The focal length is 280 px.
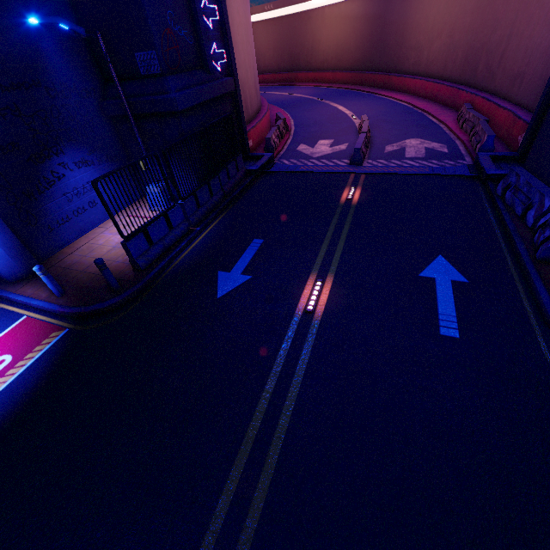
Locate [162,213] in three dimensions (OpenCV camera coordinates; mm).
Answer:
(-3728, -2042, 9141)

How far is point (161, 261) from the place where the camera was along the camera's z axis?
888 centimetres

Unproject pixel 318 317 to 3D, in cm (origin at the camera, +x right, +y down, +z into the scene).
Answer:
(105, 103, 663)

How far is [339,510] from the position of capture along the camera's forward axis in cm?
391

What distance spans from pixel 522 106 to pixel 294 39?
3691 centimetres

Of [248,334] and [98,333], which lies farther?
[98,333]

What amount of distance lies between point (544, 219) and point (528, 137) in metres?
6.02

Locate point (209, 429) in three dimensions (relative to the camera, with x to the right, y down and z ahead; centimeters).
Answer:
(-119, 278, 496)

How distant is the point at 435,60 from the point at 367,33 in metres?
12.0

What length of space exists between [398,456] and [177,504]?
3481 mm

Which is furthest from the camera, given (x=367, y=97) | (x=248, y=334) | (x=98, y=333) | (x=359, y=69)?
(x=359, y=69)

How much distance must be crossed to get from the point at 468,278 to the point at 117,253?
425 inches

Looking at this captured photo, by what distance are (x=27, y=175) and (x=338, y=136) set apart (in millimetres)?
16290

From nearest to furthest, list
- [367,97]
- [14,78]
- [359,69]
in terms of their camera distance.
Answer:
1. [14,78]
2. [367,97]
3. [359,69]

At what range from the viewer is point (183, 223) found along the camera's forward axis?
9.95 meters

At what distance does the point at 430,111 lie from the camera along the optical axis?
64.6 feet

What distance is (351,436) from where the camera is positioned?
4617 mm

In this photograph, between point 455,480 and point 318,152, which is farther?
point 318,152

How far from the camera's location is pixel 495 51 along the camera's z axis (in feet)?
51.6

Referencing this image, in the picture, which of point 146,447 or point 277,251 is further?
point 277,251

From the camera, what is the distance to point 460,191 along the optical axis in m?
10.6

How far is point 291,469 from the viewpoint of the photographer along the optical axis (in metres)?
4.35

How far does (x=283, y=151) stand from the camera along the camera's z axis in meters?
16.8
